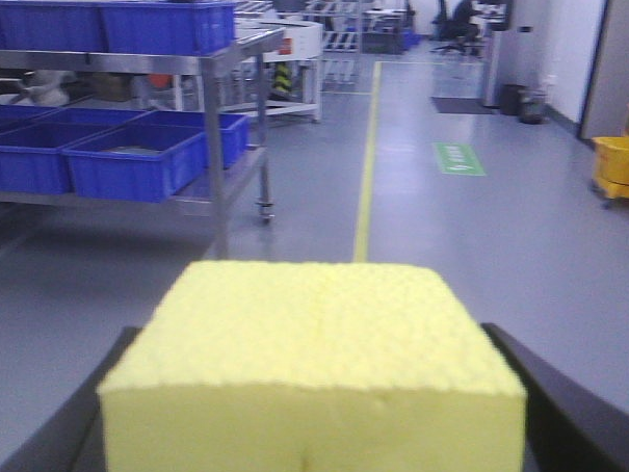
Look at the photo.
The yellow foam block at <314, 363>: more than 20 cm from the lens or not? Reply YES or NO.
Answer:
NO
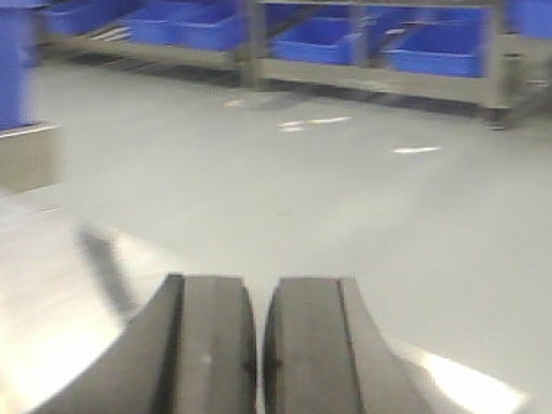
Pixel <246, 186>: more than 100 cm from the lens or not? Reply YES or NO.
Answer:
YES
